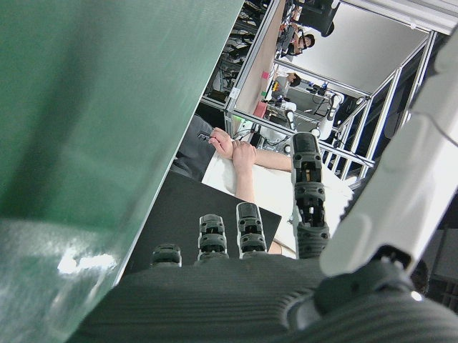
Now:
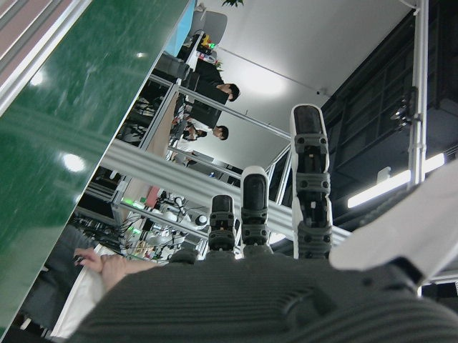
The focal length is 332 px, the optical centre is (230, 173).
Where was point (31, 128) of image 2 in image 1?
out of view
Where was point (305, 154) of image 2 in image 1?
moved
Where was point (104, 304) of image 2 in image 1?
on the gripper
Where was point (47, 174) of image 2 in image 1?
out of view
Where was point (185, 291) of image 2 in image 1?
on the gripper
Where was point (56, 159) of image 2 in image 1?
out of view
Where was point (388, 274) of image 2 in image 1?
on the gripper
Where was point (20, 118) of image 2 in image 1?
out of view
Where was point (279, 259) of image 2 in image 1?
on the gripper
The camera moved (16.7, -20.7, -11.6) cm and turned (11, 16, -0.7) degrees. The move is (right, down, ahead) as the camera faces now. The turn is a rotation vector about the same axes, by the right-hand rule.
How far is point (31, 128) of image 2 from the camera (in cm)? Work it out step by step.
Same point in image 1: out of view, so can't triangulate
Depth ≈ 28.0 cm
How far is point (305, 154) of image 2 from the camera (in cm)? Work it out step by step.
Same point in image 1: it moved, so can't triangulate
Depth ≈ 17.8 cm
